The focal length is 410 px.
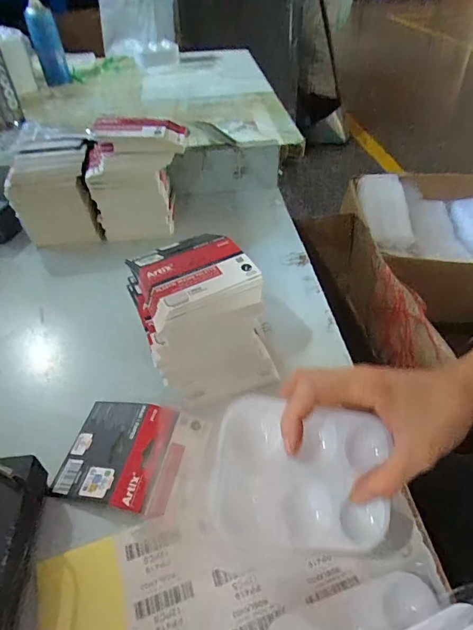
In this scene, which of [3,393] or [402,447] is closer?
[402,447]

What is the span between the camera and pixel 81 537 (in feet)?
1.109

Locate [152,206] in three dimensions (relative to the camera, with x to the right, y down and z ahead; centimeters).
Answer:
(-13.0, -16.7, 63.7)

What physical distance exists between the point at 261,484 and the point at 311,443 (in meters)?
0.042

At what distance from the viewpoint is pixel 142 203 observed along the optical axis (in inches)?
24.84

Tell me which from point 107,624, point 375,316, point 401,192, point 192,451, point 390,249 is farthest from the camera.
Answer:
point 401,192

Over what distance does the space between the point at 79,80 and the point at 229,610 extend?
1281mm

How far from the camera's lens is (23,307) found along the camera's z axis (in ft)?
1.839

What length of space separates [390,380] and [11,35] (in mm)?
1238

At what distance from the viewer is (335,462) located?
10.83 inches

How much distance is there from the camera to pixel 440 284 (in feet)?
3.021

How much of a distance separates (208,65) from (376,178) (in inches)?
22.60

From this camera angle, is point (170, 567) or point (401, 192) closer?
point (170, 567)

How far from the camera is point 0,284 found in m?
0.591

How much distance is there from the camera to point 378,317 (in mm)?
811

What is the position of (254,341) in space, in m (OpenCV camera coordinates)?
(0.019, 0.027, 0.424)

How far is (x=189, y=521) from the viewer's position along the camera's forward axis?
13.41 inches

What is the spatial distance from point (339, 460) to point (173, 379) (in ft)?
0.624

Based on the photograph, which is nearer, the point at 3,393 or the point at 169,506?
the point at 169,506

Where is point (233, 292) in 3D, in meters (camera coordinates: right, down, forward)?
(-0.003, -0.021, 0.384)

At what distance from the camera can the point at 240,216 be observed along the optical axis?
2.379 ft

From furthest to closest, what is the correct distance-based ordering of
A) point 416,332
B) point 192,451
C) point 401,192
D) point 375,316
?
point 401,192 → point 375,316 → point 416,332 → point 192,451

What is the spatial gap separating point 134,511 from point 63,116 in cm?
91.3
